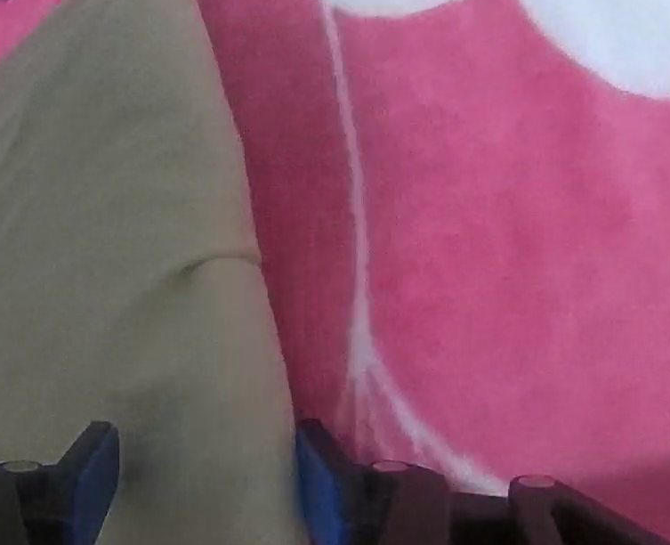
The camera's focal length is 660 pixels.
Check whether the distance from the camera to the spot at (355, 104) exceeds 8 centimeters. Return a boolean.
True
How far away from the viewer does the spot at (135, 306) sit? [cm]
15.2 centimeters.
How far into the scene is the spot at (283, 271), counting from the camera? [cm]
17.0 centimeters.
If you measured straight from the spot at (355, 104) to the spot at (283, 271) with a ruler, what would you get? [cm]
4.8 centimeters.
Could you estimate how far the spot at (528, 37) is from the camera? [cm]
15.4 centimeters.
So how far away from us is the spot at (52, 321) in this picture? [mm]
167 millimeters.
